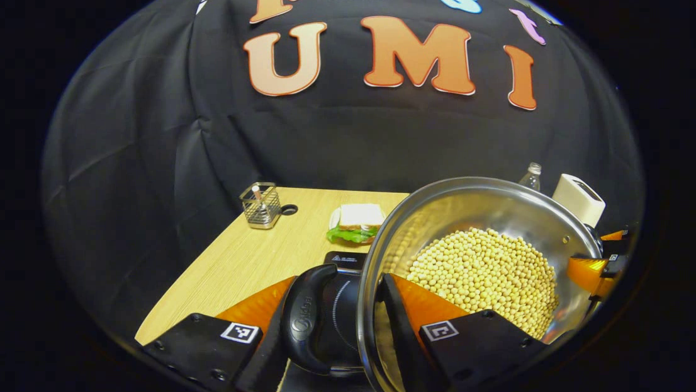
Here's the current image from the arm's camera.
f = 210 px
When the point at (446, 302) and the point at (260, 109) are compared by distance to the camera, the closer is the point at (446, 302).
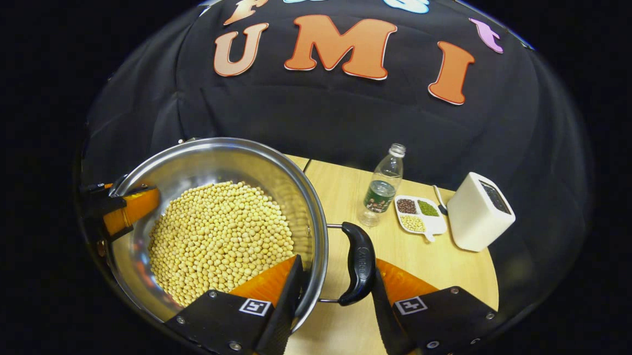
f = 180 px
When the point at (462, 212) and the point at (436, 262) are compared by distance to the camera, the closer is the point at (436, 262).
